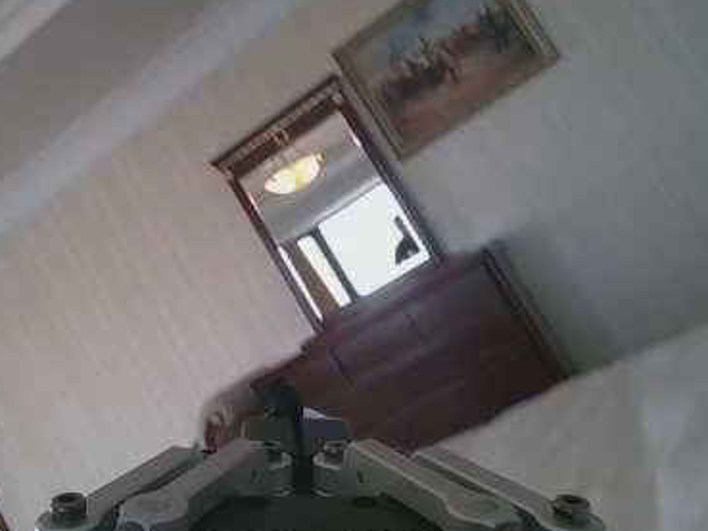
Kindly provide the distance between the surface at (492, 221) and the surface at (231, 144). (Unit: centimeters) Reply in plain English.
The surface at (492, 221) and the surface at (231, 144) sit about 125.6 centimeters from each other.

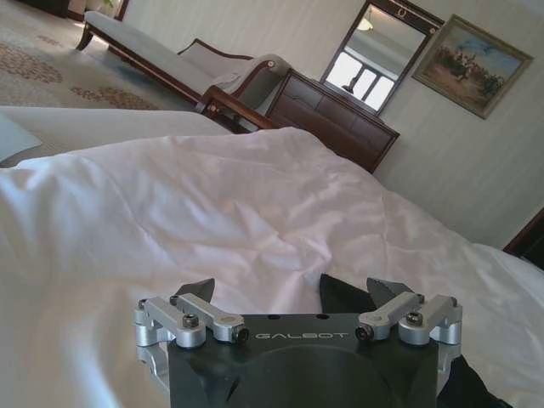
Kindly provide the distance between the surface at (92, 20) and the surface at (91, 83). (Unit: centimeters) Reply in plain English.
The surface at (92, 20) and the surface at (91, 83) sit about 94.7 centimeters from each other.

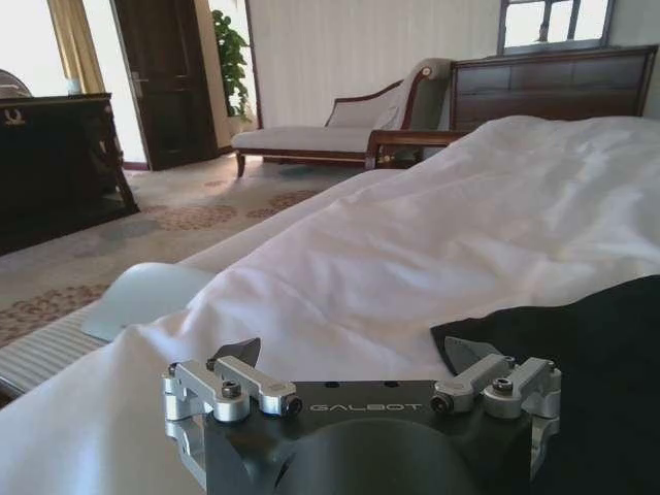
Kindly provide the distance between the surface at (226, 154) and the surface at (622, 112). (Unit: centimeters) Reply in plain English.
The surface at (226, 154) and the surface at (622, 112) sit about 386.8 centimeters from each other.

